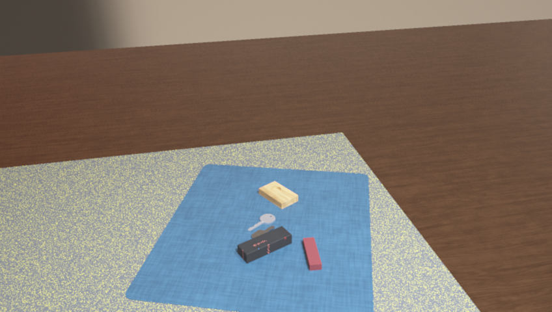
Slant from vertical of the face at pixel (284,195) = 90°
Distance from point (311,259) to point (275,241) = 6 cm
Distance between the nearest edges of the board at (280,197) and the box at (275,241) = 7 cm
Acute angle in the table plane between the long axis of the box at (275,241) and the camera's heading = 57°
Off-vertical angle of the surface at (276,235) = 90°
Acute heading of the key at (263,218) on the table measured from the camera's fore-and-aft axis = 46°
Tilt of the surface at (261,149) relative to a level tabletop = 0°
